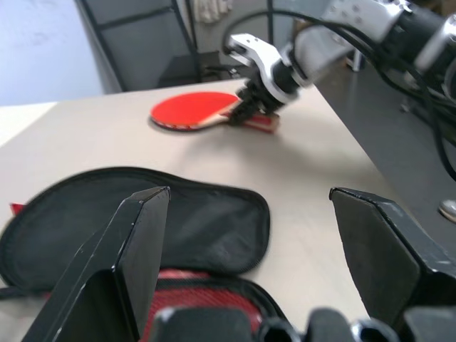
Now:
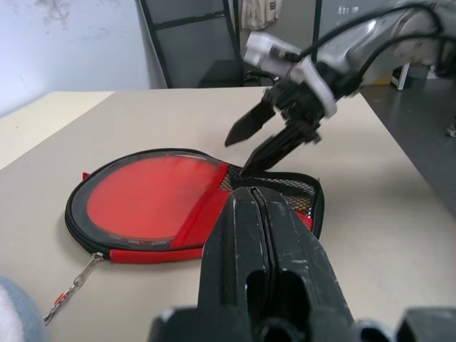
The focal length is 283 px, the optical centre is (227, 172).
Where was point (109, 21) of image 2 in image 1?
[46, 25]
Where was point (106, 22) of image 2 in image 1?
[43, 26]
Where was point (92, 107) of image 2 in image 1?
[31, 123]
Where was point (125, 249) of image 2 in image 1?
hidden
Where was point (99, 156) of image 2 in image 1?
[38, 180]
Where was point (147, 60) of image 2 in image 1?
[96, 64]
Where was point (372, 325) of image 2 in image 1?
on the gripper
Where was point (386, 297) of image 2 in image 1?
[345, 305]
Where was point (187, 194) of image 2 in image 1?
hidden
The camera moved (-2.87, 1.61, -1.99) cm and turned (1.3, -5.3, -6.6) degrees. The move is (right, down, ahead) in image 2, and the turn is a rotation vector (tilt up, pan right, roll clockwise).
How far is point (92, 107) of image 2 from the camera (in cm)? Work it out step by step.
Match in image 1: (31, 123)
Lens distortion: small
Corrected for the turn = (31, 123) rotated by (-1.3, 5.3, 6.6) degrees = (74, 113)
Parallax in x = 74 - 92 = -18 px
Pixels from centre = 74 - 227 = -153 px
Depth = (focal length · move right - pixels from centre · move ahead) / parallax = (283 · (-2.87) - (-153) · (-1.99)) / (-18) = (-812.21 - 304.47) / (-18) = -1116.68 / (-18) = 62.0 cm
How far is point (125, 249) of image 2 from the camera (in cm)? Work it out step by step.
Match in image 1: hidden, so can't triangulate
Depth by eye ≈ 25.4 cm
